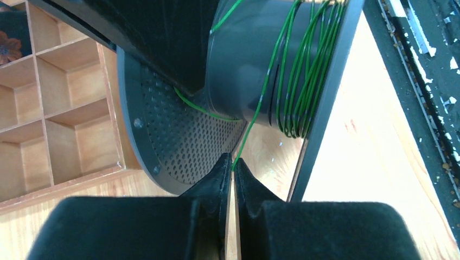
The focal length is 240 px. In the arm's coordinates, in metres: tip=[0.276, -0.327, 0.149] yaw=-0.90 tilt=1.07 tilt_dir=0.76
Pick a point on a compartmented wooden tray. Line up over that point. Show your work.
Compartmented wooden tray: at (66, 147)
Where the gripper would land: (252, 169)
Offset right in the picture ≈ -0.231 m
Offset up in the picture ≈ 0.023 m
Picture right, in the arm's axes = (cos(yaw), sin(yaw)) = (cos(-0.90), sin(-0.90)) = (0.622, -0.783)
Picture up, in the arm's axes = (-sin(yaw), cos(yaw)) = (0.783, 0.622)
Move = offset right * picture right + offset up * picture up = -0.231 * (0.622, -0.783) + 0.023 * (0.783, 0.622) = (-0.126, 0.195) m
New position = tip + move = (0.276, -0.327) + (-0.126, 0.195) = (0.150, -0.132) m
Distance to move = sqrt((-0.126)^2 + 0.195^2) = 0.232 m
Lined up to begin with (within 0.02 m)? 0.232 >= 0.02, so no
